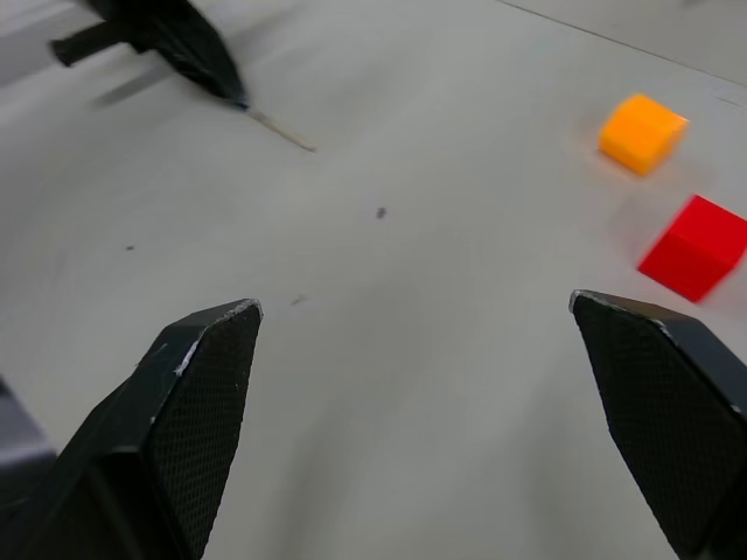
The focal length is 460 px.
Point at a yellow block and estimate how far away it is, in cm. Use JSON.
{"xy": [642, 133], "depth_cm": 22.4}
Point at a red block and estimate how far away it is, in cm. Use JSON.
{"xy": [702, 247], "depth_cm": 17.5}
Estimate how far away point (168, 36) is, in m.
0.26
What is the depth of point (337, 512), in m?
0.12
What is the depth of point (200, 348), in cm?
6.9
